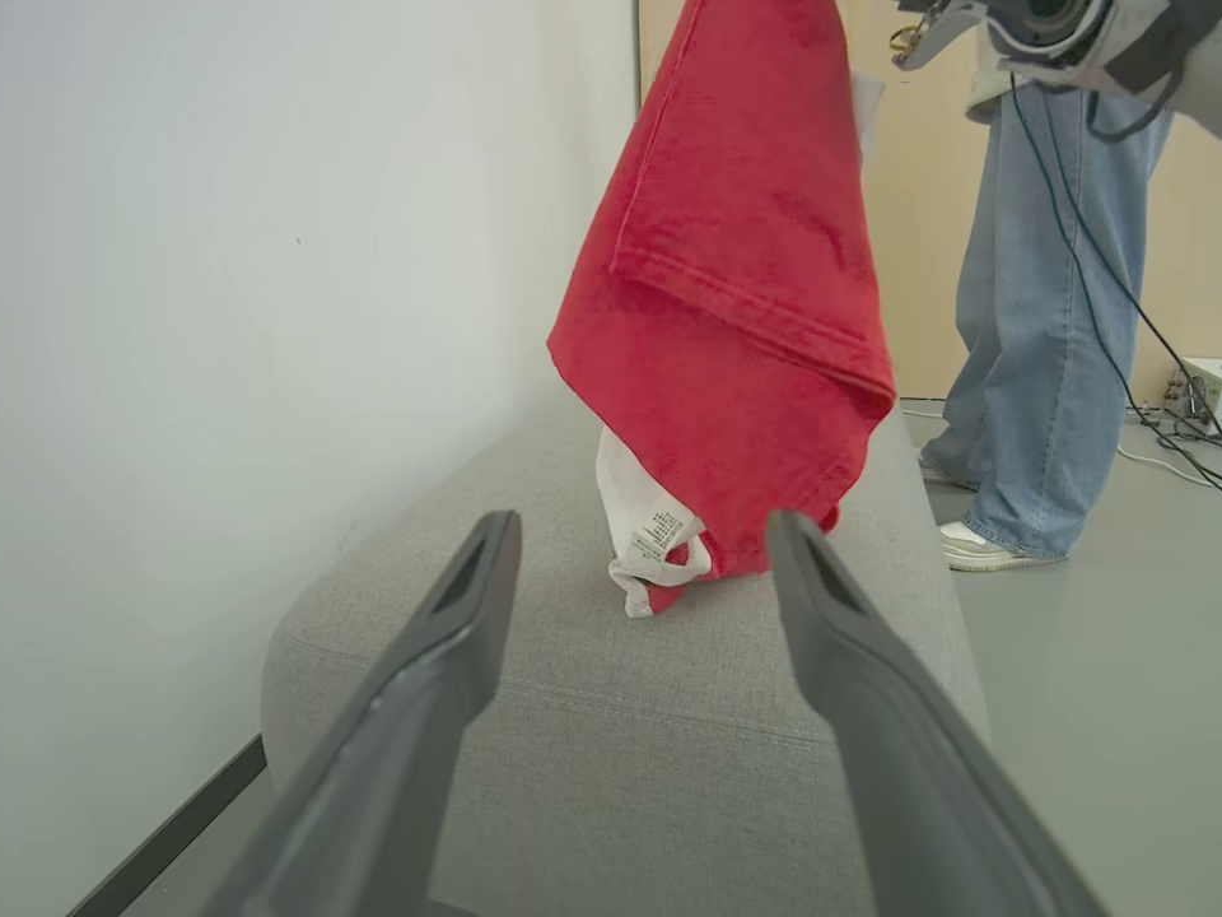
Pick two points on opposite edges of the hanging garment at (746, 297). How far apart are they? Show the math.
Actual span: about 19.3 cm
Edge pixels: (556, 324), (876, 279)
Apparent span = sqrt((876 - 556)^2 + (324 - 279)^2) = 323 px
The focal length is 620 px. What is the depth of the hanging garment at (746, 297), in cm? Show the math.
Distance from the camera = focal length * actual span / apparent span = 620 * 19.3 / 323 = 37.0 cm
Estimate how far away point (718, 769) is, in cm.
40.6
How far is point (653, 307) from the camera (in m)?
0.37
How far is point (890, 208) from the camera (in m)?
1.94
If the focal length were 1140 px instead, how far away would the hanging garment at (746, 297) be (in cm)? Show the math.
Distance from the camera = focal length * actual span / apparent span = 1140 * 19.3 / 323 = 68.1 cm
